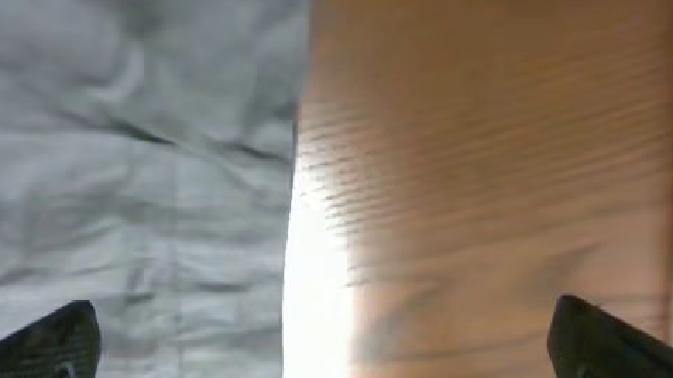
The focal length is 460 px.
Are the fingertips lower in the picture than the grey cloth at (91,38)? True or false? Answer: True.
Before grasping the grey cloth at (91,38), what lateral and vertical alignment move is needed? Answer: Left 80 millimeters, then up 47 millimeters.
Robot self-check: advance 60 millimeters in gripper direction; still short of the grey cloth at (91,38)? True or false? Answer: True.
